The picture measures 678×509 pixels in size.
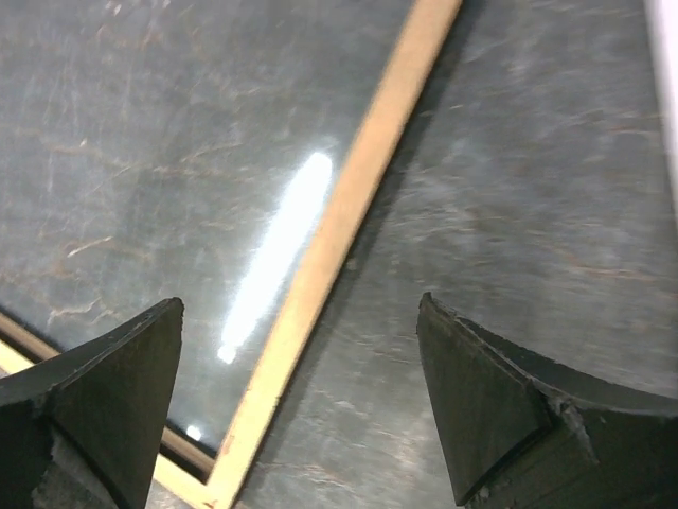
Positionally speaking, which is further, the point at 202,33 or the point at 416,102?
the point at 202,33

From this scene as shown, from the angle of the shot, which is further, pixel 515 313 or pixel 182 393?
pixel 182 393

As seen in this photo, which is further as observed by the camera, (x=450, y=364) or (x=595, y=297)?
(x=595, y=297)

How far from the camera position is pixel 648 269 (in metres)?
0.187

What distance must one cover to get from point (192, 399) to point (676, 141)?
0.809ft

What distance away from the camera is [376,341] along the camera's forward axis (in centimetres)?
21.7

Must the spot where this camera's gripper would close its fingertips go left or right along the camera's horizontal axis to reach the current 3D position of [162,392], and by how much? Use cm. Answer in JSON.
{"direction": "left", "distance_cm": 3.5}

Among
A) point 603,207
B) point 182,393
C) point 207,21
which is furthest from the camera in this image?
point 182,393

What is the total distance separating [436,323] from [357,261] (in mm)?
90

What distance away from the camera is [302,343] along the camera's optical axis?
0.676 feet

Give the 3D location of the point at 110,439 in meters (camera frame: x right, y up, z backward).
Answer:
(-0.047, -0.038, -0.090)

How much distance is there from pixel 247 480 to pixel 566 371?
0.660 ft

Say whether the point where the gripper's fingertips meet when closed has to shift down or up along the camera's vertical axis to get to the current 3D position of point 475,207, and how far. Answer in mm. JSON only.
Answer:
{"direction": "up", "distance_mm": 37}

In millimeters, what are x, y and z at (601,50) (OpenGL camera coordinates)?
(101, 79, -184)

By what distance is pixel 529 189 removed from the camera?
0.639 feet

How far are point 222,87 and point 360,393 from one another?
0.165 m

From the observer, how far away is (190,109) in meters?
0.231

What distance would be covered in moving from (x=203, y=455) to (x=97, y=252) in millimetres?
128

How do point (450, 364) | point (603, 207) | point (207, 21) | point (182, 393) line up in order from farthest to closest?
point (182, 393), point (207, 21), point (603, 207), point (450, 364)

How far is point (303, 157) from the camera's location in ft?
0.715

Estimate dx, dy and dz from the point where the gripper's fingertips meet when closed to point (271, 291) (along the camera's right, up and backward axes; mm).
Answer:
(-21, -1, -79)

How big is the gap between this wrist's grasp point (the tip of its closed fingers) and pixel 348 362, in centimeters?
8.2

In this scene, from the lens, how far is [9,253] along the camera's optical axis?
0.889ft

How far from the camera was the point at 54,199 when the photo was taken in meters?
0.258

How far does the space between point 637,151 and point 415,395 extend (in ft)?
0.441

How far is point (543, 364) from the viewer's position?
94 millimetres

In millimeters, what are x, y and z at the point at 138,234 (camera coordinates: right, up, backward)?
(-111, 11, -245)
